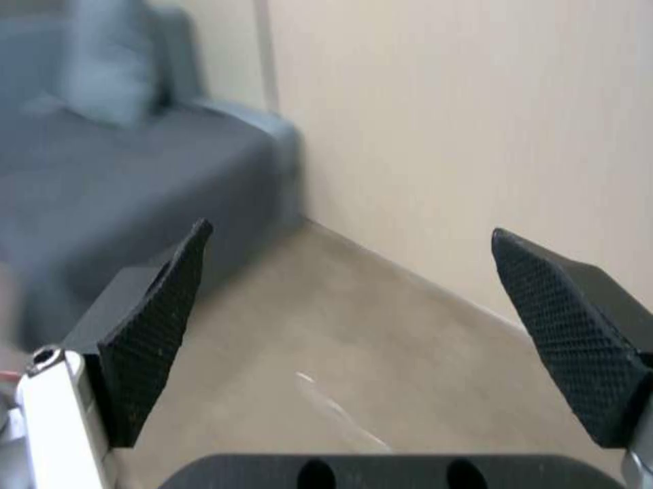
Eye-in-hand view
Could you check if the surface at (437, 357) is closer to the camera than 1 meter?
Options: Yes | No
Yes
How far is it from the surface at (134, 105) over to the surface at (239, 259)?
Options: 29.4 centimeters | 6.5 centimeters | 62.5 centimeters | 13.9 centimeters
62.5 centimeters
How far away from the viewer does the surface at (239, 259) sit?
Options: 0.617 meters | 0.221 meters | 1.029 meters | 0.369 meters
1.029 meters
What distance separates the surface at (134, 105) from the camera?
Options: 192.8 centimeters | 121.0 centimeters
121.0 centimeters
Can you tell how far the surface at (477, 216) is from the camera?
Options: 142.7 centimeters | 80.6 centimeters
80.6 centimeters
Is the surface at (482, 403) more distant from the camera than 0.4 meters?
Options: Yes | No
Yes
